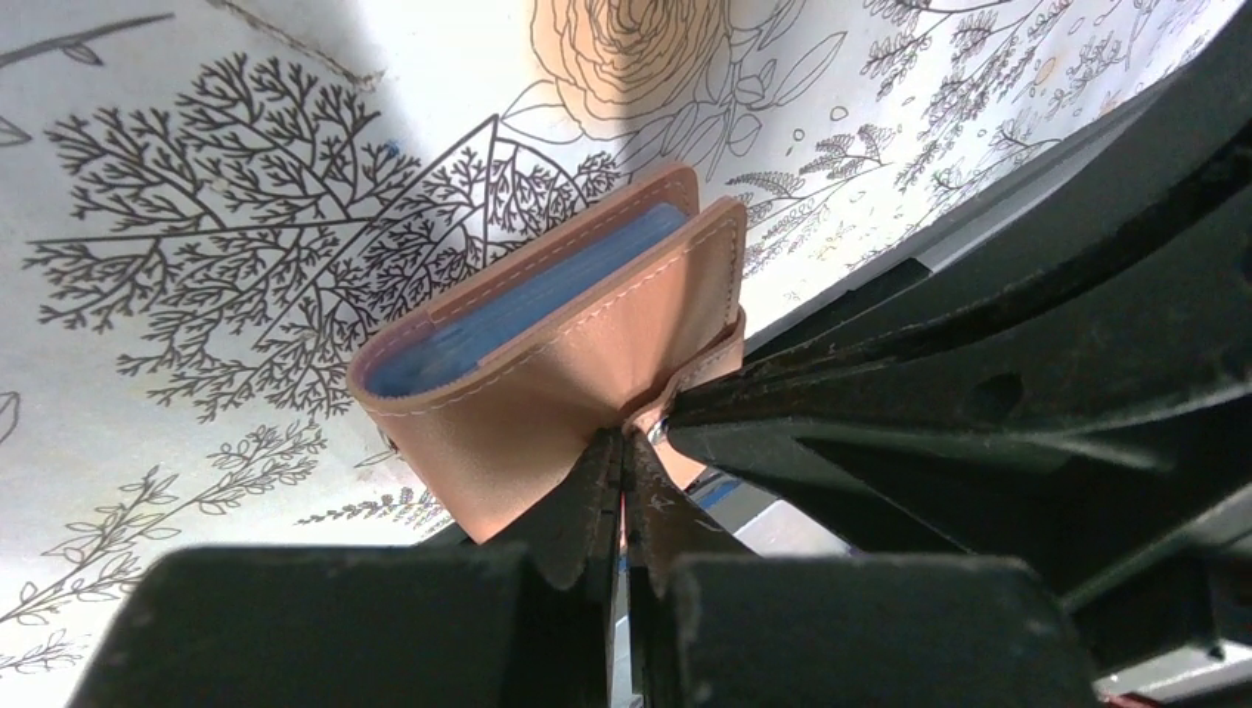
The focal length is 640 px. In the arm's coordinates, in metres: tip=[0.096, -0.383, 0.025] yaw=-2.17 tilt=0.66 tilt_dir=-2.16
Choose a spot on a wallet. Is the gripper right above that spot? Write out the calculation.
Wallet: at (554, 350)
Spot straight below the gripper: (580, 396)
Error right in the image ≈ -0.014 m
Error up in the image ≈ 0.042 m
Image right, in the arm's axes = (cos(yaw), sin(yaw)) = (cos(-2.17), sin(-2.17)) = (-0.564, -0.826)
Image up, in the arm's axes = (-sin(yaw), cos(yaw)) = (0.826, -0.564)
Move = error right × image right + error up × image up = -0.014 × (-0.564, -0.826) + 0.042 × (0.826, -0.564) = (0.043, -0.012) m
Goal = tip + move = (0.096, -0.383) + (0.043, -0.012) = (0.139, -0.395) m
Length of the move = √(0.043² + (-0.012)²) = 0.045 m
Lined up (within 0.02 m)? 0.045 ≥ 0.02, so no
